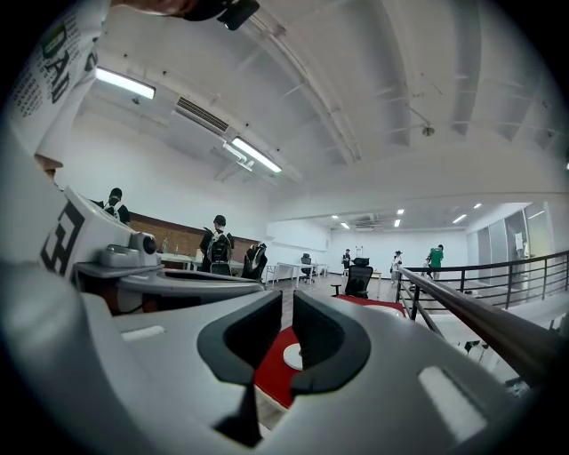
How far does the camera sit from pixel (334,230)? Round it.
556 cm
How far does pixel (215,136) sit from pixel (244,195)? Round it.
195 cm
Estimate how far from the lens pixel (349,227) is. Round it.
523 cm
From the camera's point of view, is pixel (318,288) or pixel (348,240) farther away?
Pixel (348,240)
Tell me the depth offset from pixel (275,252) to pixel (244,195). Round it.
-78 cm
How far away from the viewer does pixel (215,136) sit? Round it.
158 cm
